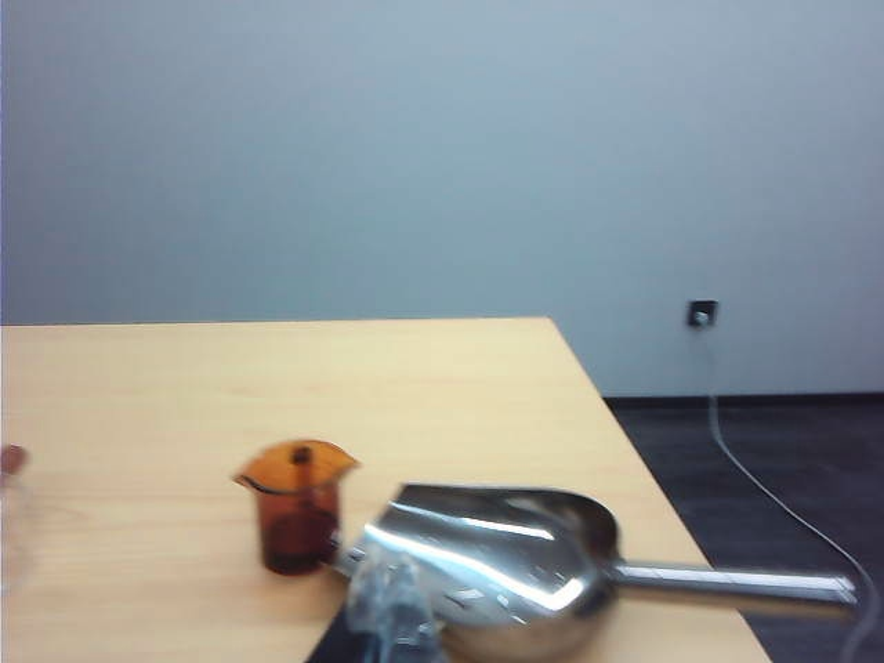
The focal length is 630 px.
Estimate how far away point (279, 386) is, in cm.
61.1
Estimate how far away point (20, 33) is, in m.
1.535
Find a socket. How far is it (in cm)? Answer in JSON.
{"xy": [700, 310], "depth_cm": 205.0}
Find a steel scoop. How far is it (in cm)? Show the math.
Position in the image: (520, 565)
Endpoints: (338, 568), (852, 587)
Apparent size = sqrt((852 - 338)^2 + (587 - 568)^2) = 514 px
Physical size: about 26.2 cm
Depth = focal length * physical size / apparent size = 630 * 26.2 / 514 = 32.1 cm
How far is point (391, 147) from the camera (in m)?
1.738
